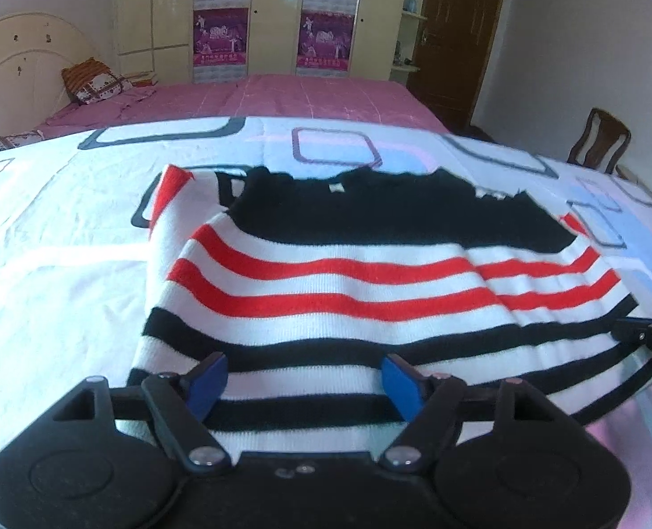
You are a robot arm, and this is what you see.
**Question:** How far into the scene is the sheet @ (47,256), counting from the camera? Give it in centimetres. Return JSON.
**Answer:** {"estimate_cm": 20.6}

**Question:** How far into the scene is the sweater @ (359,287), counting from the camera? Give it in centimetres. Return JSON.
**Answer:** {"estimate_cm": 20.6}

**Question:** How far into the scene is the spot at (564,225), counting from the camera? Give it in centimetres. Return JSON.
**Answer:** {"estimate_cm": 33.8}

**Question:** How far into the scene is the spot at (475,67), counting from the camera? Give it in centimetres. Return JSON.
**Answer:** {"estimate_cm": 269.5}

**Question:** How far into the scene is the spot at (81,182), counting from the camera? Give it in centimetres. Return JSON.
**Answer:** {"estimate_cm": 29.0}

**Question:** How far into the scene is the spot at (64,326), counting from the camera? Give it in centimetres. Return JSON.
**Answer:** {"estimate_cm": 16.6}

